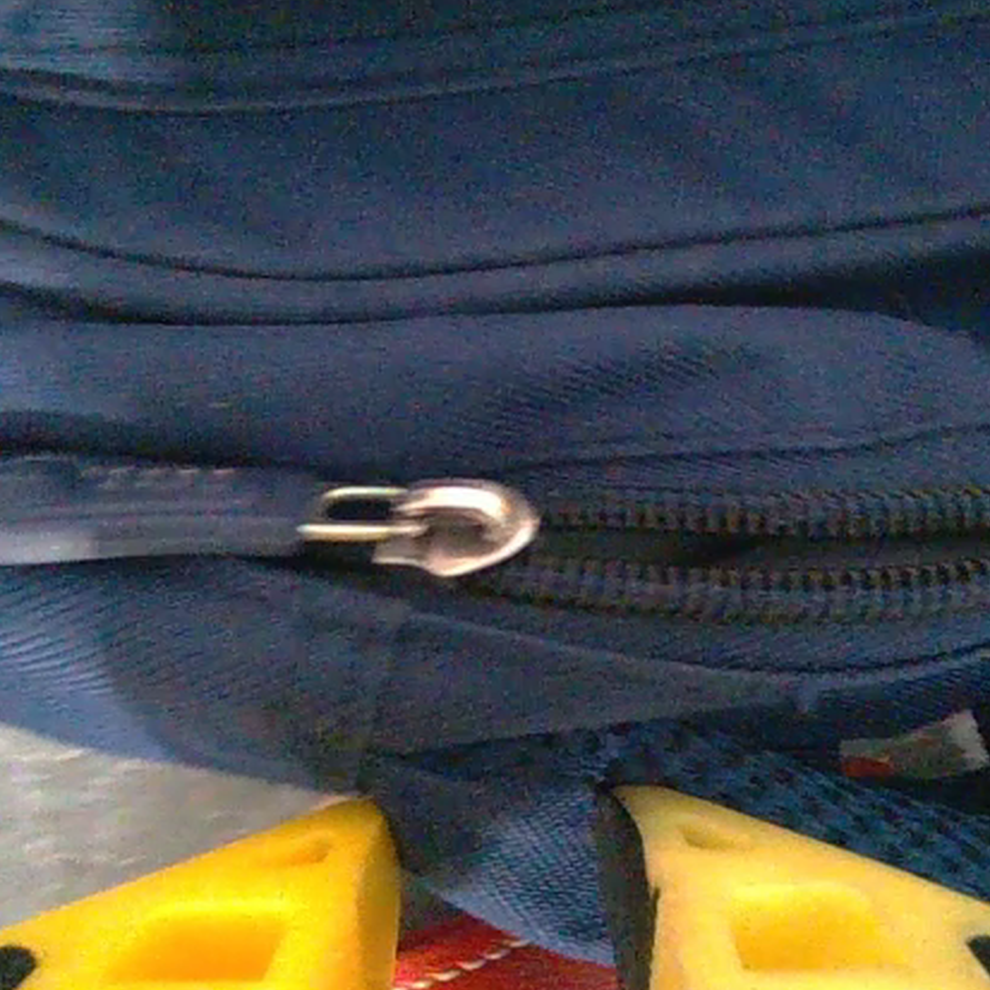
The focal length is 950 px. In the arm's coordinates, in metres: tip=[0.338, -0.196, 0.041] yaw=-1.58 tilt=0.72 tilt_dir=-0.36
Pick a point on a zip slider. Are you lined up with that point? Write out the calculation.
Zip slider: at (451, 526)
Spot straight below the gripper: (520, 840)
Offset right in the picture ~ -0.009 m
Offset up in the picture ~ 0.030 m
Picture right, in the arm's axes = (cos(yaw), sin(yaw)) = (cos(-1.58), sin(-1.58)) = (-0.009, -1.000)
Picture up, in the arm's axes = (-sin(yaw), cos(yaw)) = (1.000, -0.009)
Move = offset right * picture right + offset up * picture up = -0.009 * (-0.009, -1.000) + 0.030 * (1.000, -0.009) = (0.030, 0.009) m
Target = tip + move = (0.338, -0.196) + (0.030, 0.009) = (0.368, -0.187) m
Distance to move = sqrt(0.030**2 + 0.009**2) = 0.031 m
Lined up (within 0.02 m)? 0.031 >= 0.02, so no
